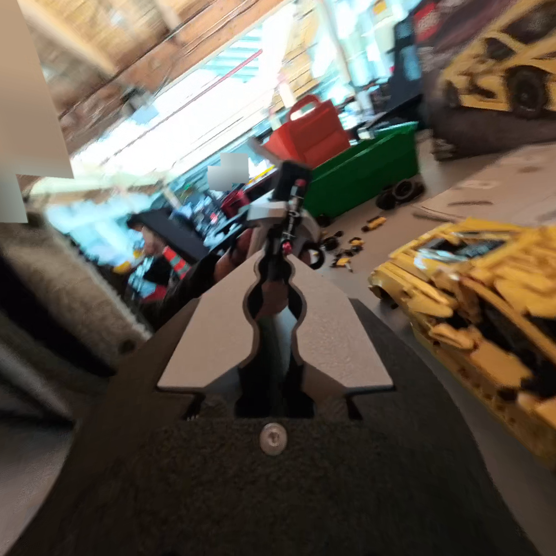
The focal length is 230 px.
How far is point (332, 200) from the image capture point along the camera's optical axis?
0.550 m

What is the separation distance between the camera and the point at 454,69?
0.400 meters

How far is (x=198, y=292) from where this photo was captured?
339 mm

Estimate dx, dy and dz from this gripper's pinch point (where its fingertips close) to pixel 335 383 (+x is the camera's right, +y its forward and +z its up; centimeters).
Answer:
(1.7, -8.8, -4.4)

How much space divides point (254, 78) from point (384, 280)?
633.5 cm

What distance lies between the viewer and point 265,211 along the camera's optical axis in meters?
0.168

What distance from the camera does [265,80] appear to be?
498.4 cm

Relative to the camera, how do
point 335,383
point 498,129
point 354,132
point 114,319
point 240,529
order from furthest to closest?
1. point 354,132
2. point 498,129
3. point 114,319
4. point 335,383
5. point 240,529

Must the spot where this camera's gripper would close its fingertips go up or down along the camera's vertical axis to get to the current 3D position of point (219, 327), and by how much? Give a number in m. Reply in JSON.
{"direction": "down", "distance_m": 0.032}

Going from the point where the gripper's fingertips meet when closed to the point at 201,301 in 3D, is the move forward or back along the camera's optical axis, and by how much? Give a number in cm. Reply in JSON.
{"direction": "back", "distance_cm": 5.8}

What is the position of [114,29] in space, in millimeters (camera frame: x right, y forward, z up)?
(-2289, 3273, 3480)

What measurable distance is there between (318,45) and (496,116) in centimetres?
602.7

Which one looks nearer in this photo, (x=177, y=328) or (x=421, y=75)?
(x=177, y=328)

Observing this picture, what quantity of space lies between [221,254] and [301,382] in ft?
3.097

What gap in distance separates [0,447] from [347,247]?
0.438 m

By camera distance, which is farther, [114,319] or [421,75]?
[421,75]

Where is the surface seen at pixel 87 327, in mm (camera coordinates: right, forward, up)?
(-179, 219, -47)

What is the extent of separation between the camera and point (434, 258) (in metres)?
0.188

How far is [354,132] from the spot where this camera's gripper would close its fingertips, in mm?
1394

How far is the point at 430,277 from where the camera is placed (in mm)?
181

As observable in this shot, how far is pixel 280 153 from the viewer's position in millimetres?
1116

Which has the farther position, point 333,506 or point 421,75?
point 421,75

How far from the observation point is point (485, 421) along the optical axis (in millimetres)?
140

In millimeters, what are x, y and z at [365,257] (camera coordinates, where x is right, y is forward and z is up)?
(134, 359, 32)

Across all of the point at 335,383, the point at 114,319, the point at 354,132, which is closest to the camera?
the point at 335,383

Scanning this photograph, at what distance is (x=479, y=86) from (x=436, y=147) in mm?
123

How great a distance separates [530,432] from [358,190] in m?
0.513
